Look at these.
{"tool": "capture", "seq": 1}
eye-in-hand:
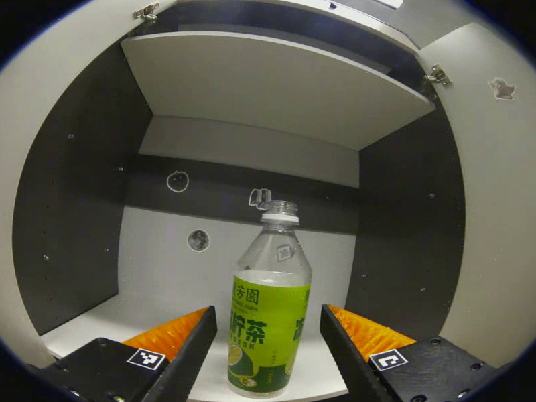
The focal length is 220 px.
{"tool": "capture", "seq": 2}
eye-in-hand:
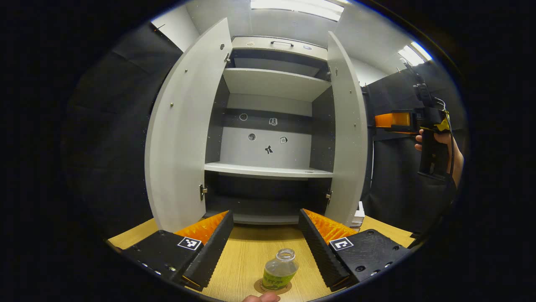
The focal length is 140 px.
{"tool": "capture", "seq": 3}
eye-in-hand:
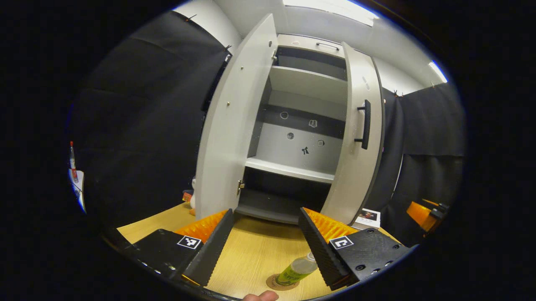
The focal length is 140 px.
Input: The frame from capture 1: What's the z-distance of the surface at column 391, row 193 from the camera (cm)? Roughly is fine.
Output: 34
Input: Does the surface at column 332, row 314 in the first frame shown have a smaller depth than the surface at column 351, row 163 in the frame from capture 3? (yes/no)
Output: yes
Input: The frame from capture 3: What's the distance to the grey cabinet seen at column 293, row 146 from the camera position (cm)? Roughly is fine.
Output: 69
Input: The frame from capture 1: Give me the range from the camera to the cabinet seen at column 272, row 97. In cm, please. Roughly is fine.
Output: 32
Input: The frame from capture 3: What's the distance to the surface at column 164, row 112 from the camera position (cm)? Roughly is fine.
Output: 61
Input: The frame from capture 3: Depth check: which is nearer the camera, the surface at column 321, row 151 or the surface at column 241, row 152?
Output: surface at column 241, row 152
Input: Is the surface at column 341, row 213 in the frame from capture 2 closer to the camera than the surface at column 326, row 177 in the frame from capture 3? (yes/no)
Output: yes
